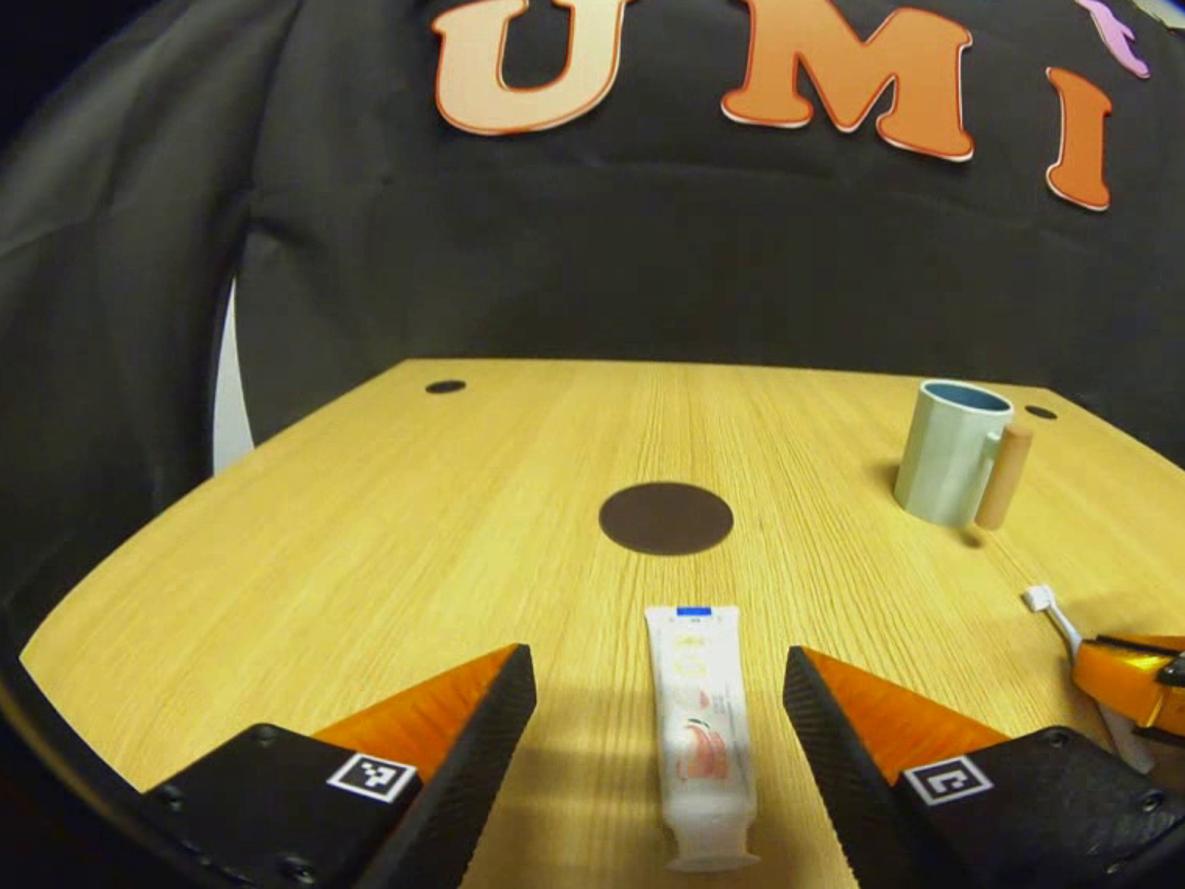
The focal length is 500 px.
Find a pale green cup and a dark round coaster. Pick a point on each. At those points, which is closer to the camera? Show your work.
Pale green cup: at (964, 415), depth ≈ 31.2 cm
Dark round coaster: at (658, 517), depth ≈ 35.8 cm
Depths: 31.2 < 35.8
Closer to the camera: pale green cup
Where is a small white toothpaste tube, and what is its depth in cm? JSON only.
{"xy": [694, 629], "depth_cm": 24.7}
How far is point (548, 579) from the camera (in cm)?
28.9
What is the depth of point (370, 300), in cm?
64.2
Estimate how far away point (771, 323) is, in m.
0.670
